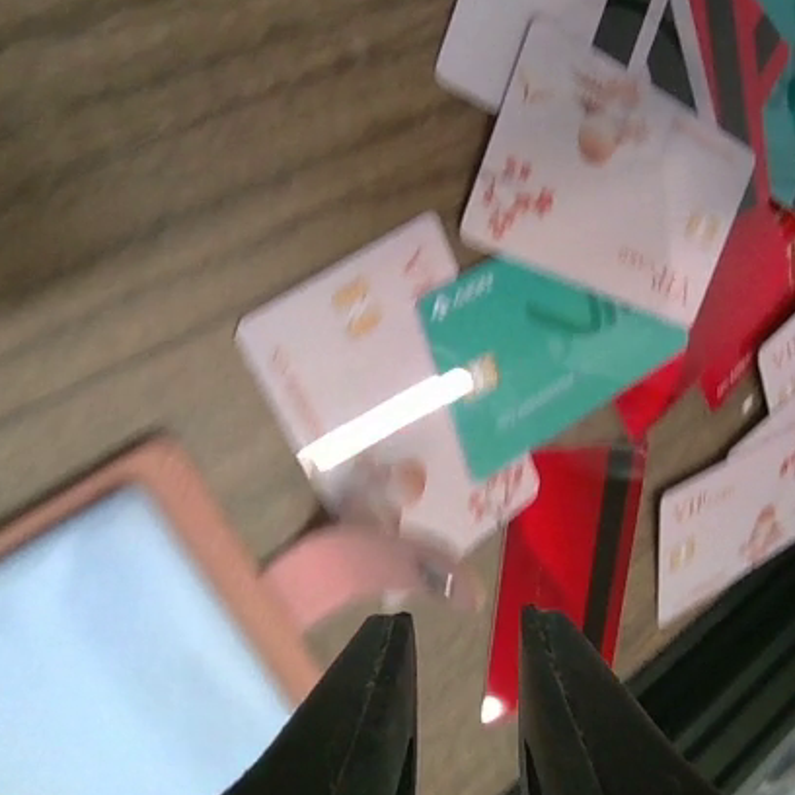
Quick one: depth of the white card near [605, 188]? A rough figure will do.
199 millimeters
Determine the physical width of the white card near [605, 188]. A rough figure will do.
55 millimeters
